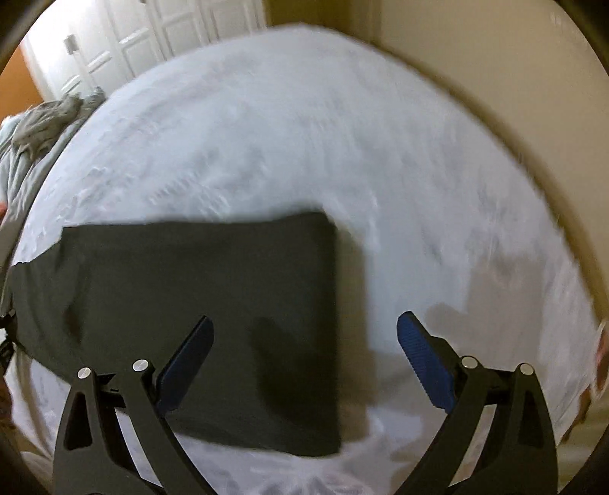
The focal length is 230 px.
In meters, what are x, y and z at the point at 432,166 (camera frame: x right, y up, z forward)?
(0.147, 0.092, 0.229)

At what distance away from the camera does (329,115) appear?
0.964ft

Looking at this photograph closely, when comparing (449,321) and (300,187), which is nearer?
(449,321)

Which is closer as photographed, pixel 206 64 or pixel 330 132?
pixel 330 132

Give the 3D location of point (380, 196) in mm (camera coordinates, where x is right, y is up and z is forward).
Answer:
(72, 47, 210)

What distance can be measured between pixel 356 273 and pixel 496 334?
5.26 inches

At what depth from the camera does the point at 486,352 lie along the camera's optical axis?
0.420ft

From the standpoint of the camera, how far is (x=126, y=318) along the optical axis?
0.512 feet

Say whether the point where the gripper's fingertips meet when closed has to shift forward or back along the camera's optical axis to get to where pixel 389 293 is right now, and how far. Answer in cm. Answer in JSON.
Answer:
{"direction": "forward", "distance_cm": 3.4}

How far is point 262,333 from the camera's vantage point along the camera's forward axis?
0.14 metres

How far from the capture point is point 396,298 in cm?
16.1

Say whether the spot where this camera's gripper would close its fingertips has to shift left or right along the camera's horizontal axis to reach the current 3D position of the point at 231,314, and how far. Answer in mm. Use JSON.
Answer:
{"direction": "left", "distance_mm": 50}

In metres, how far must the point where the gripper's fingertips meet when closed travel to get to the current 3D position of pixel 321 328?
0.03

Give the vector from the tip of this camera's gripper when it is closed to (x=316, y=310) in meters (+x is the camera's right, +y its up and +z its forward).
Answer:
(0.008, -0.007, 0.027)

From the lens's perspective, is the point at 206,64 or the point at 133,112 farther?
the point at 206,64

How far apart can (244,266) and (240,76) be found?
0.51m

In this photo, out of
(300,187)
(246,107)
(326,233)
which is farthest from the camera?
(246,107)

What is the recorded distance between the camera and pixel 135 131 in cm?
37.8

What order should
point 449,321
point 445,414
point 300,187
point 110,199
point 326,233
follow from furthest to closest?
point 110,199, point 300,187, point 326,233, point 449,321, point 445,414

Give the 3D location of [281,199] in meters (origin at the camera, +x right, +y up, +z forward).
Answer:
(-0.020, 0.044, 0.218)

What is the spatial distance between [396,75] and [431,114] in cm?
19.4

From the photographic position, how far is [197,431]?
0.375ft

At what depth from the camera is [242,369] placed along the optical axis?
0.13 meters

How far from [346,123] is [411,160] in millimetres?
103

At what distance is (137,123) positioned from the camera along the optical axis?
15.91 inches

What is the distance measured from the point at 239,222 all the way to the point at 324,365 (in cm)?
14.0

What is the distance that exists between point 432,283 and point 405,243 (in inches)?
1.57
